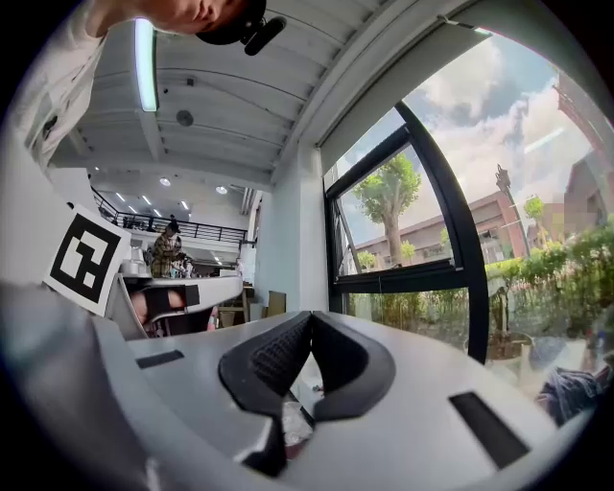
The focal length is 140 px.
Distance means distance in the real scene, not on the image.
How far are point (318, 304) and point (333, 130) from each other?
1.582 m

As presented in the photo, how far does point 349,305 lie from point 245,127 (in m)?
2.260

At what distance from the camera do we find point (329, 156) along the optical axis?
125.2 centimetres

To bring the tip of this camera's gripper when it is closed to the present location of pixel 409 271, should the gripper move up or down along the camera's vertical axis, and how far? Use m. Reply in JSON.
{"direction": "down", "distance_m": 0.088}

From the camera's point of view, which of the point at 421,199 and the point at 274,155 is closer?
the point at 421,199

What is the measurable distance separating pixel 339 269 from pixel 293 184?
94.5 centimetres

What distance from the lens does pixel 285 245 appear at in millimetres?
1353

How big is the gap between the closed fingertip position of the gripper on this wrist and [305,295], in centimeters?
92.7

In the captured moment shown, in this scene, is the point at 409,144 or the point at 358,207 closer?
the point at 409,144

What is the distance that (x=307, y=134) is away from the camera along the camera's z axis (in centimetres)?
136.9

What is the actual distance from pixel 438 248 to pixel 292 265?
970 millimetres

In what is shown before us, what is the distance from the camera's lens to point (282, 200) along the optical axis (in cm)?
166.7

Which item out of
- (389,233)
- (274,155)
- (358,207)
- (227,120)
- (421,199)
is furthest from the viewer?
(274,155)

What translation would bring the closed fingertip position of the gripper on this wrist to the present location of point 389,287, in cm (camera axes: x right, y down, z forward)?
(40.7, 18.2, 57.6)

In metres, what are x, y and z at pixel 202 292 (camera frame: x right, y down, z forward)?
(-0.102, 0.047, 0.112)

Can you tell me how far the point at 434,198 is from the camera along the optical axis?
56.6 cm

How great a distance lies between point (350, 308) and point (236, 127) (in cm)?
233.2

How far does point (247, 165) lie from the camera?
2067mm

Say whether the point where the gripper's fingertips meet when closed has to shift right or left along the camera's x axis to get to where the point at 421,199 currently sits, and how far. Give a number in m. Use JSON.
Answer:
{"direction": "right", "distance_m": 0.569}

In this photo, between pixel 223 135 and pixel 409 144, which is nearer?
pixel 409 144

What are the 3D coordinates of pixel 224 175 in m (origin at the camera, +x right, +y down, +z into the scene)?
(-1.330, -1.001, 1.893)

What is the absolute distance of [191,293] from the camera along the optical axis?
0.102 metres

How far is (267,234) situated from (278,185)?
0.775 m

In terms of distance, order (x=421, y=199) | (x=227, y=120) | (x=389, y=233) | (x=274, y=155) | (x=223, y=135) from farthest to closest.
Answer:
(x=274, y=155) → (x=223, y=135) → (x=227, y=120) → (x=389, y=233) → (x=421, y=199)

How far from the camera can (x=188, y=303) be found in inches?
3.86

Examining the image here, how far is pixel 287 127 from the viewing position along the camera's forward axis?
4.926 ft

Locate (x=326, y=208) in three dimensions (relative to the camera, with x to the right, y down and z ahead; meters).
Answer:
(0.124, -0.297, 1.267)
